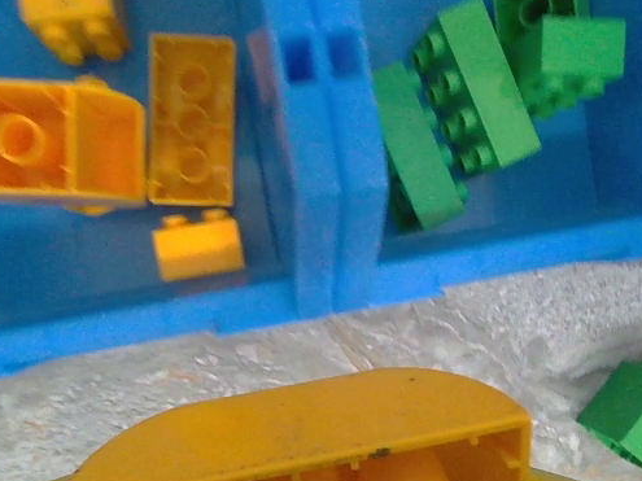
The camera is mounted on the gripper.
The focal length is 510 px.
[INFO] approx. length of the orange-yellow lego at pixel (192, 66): 6.4 cm
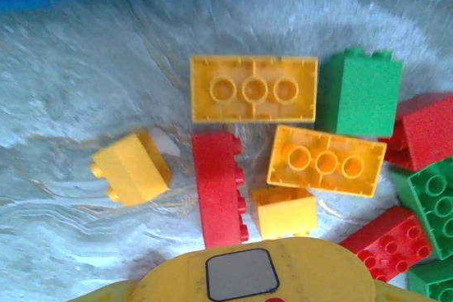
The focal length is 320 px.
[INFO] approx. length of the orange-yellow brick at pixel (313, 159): 6.3 cm
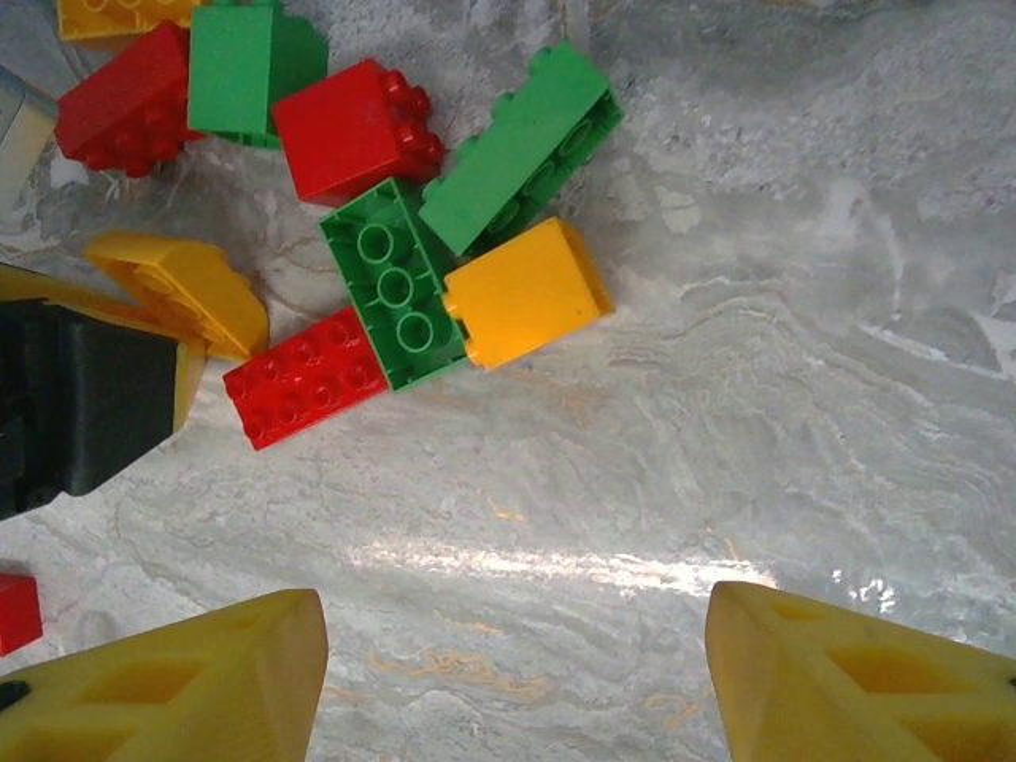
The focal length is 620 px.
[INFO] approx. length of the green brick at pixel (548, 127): 6.3 cm
